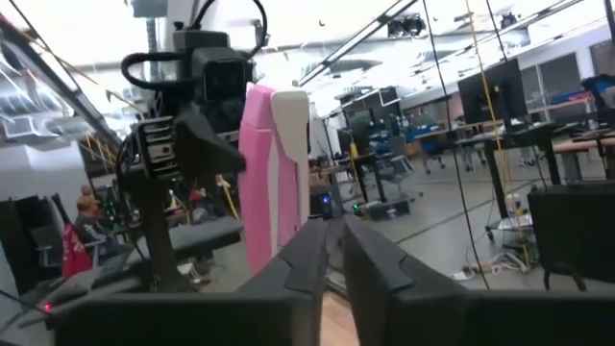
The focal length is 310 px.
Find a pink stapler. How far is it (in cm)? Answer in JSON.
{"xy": [274, 179], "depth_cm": 25.0}
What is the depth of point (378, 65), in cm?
536.3
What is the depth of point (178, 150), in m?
0.283
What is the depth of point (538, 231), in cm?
198.8
